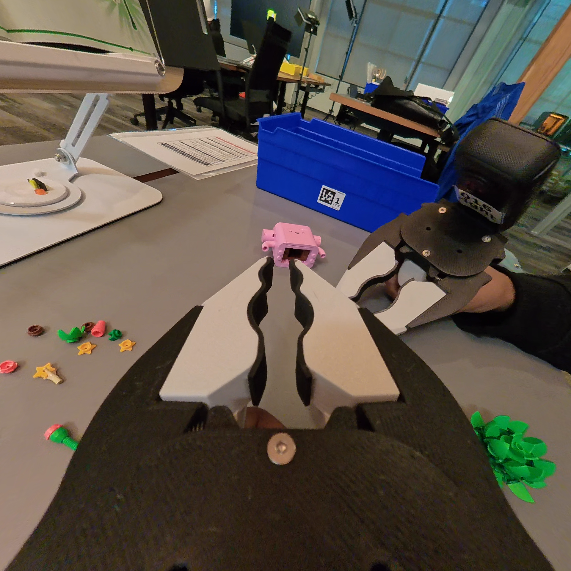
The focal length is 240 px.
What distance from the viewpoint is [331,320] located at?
8.9 centimetres

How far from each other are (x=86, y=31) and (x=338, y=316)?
0.282 meters

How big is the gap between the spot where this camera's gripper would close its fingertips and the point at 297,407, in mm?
105

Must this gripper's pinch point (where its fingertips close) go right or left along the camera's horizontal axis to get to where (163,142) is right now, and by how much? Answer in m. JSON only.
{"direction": "left", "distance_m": 0.244}

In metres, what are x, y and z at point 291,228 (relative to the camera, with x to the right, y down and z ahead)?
(0.007, -0.067, 0.285)

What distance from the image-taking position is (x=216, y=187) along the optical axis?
0.395 m

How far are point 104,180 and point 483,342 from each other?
0.516m

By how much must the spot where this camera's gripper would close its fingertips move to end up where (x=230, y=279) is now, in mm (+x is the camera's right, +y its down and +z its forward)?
(-57, 8, 97)

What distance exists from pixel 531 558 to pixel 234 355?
0.234ft

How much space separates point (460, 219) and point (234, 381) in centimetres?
22.0

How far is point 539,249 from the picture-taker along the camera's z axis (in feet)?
8.828

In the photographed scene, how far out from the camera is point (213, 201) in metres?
0.359

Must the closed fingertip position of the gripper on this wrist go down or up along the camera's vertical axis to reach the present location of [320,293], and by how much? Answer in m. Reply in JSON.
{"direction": "down", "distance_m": 0.018}

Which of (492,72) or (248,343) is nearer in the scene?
(248,343)

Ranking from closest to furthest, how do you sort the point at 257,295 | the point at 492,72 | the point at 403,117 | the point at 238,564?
the point at 238,564, the point at 257,295, the point at 403,117, the point at 492,72

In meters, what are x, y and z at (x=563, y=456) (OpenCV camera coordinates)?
(0.226, 0.139, 0.195)

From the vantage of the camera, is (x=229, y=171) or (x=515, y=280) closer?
(x=515, y=280)

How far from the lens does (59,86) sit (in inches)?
6.98

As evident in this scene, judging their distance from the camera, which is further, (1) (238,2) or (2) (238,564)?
(1) (238,2)

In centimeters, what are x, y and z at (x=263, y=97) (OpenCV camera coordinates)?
(-18.2, -157.0, 199.6)

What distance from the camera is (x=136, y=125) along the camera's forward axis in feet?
7.909

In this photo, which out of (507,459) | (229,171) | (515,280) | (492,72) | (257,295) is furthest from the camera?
(492,72)

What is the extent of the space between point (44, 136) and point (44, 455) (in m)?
2.656

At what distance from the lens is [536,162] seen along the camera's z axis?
117 millimetres

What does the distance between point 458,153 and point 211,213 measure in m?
0.282

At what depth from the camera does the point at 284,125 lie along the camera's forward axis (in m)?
0.450

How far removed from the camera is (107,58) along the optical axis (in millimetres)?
187
